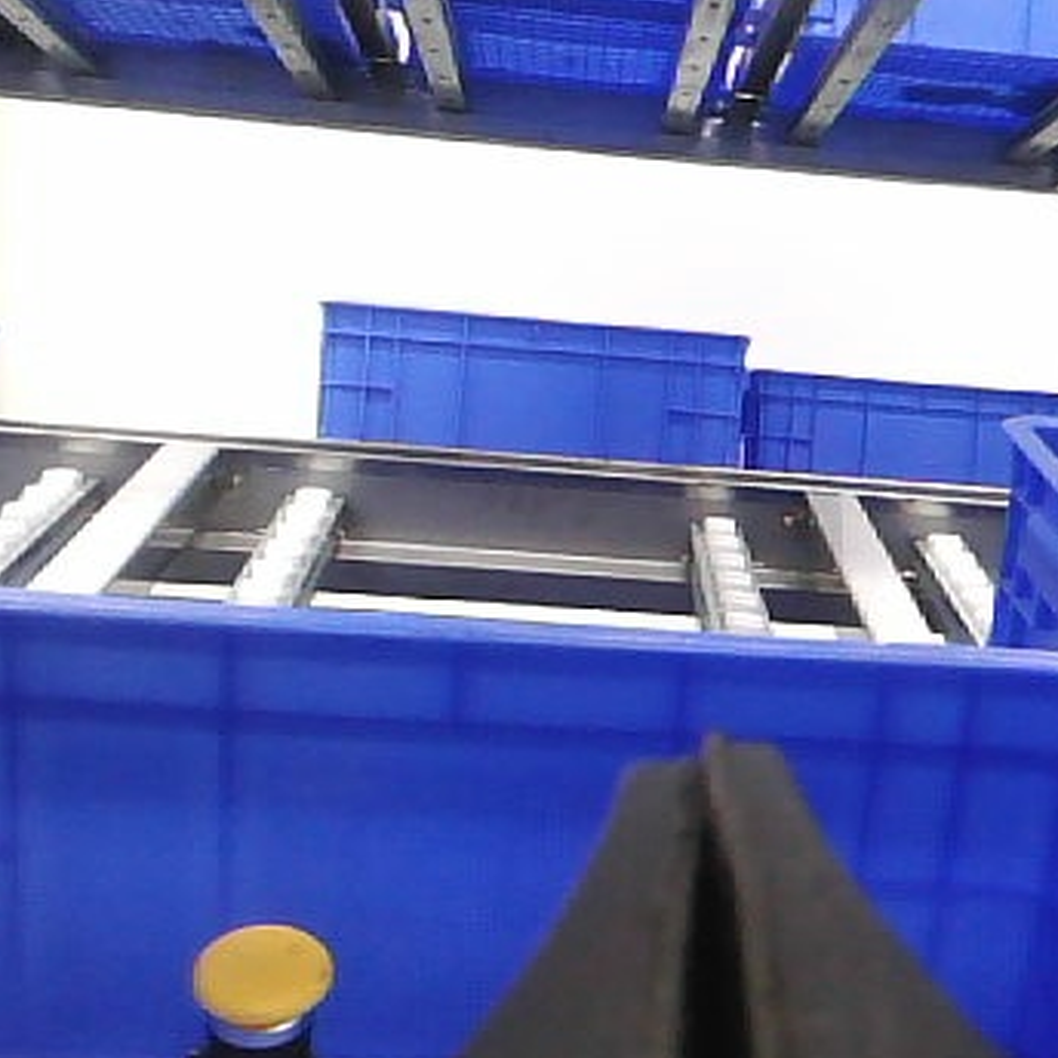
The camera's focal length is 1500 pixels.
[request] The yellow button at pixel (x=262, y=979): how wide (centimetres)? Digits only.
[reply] 3.7
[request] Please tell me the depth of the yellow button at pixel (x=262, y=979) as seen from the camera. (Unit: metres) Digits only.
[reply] 0.411
